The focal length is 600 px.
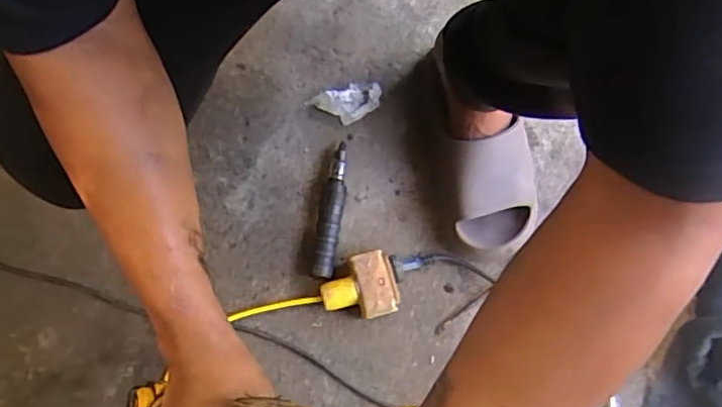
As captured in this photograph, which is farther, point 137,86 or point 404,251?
point 404,251

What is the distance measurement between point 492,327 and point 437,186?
44.2cm

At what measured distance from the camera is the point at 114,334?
70.9cm

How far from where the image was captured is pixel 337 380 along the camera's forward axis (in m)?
0.715

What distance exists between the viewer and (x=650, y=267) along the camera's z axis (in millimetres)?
263

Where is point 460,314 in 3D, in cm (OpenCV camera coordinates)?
(12.3, 13.6, 73.3)

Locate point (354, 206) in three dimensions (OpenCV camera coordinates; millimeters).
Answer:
(-8, 4, 760)

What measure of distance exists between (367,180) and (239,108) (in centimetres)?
19.5

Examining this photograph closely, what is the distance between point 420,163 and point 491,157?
0.099m

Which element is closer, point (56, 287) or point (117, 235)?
point (117, 235)

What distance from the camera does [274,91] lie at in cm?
79.7

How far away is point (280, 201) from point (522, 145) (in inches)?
12.20

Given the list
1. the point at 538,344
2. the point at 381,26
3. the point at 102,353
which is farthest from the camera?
the point at 381,26

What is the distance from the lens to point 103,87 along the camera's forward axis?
38.4 centimetres

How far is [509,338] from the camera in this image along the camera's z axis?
0.304 m

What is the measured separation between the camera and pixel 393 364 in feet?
2.381

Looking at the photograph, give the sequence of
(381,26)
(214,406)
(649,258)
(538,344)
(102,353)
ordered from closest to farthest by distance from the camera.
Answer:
1. (649,258)
2. (538,344)
3. (214,406)
4. (102,353)
5. (381,26)

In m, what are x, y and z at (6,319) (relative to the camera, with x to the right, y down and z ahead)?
(-0.433, 0.142, 0.712)

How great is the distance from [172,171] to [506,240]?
45.3 cm

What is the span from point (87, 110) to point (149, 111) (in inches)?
1.61

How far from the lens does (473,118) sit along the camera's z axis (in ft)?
2.290

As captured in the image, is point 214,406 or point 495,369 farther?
point 214,406

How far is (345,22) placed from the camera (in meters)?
0.822
